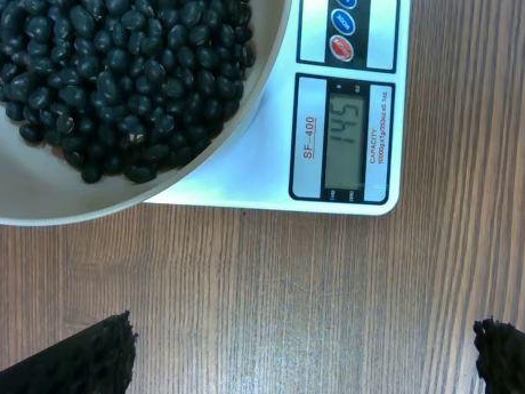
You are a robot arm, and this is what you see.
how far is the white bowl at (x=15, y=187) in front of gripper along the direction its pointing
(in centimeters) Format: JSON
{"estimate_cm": 6.2}
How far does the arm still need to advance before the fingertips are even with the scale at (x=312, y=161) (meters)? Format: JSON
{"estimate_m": 0.119}
